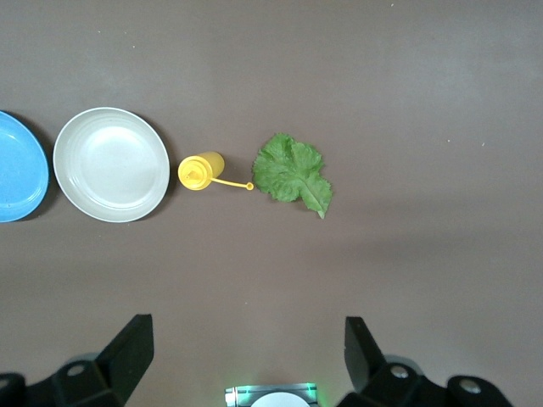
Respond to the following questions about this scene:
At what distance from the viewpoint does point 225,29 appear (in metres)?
0.537

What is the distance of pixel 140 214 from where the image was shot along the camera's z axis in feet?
1.922

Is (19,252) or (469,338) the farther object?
(469,338)

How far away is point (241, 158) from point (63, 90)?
1.060ft

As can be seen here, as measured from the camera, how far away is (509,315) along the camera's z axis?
0.673m

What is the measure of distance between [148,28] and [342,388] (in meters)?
0.794

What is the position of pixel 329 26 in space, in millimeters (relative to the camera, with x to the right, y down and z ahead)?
(93, -295, 539)

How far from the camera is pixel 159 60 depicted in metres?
0.546

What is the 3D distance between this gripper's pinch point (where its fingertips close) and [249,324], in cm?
53.5

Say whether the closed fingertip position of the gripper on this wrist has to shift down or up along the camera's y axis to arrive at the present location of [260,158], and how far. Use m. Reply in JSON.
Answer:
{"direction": "up", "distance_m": 0.142}

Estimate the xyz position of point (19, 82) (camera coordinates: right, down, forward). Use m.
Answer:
(-0.431, -0.207, 0.550)

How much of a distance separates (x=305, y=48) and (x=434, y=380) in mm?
726

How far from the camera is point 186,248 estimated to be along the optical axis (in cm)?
62.5

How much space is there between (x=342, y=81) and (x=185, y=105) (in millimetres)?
272

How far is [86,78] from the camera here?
1.807 feet

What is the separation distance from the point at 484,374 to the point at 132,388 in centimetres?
82.5

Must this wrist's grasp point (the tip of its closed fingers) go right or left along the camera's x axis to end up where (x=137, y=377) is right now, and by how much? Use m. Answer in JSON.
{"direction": "left", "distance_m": 0.046}

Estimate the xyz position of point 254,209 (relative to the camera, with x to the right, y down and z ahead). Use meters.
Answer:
(-0.035, 0.008, 0.610)

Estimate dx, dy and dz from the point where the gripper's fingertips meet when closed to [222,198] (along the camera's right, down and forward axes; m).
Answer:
(-0.083, -0.071, 0.440)

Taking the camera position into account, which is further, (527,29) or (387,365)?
(527,29)

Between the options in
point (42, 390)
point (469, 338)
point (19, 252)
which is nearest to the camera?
point (42, 390)

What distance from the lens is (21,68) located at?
1.788 feet

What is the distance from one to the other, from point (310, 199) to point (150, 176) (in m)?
0.288

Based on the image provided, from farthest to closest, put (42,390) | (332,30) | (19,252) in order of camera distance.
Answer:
(19,252) → (332,30) → (42,390)

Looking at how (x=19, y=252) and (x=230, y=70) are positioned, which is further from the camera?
(x=19, y=252)

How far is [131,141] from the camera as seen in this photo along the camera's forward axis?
0.572 metres

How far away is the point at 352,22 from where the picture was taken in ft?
1.767
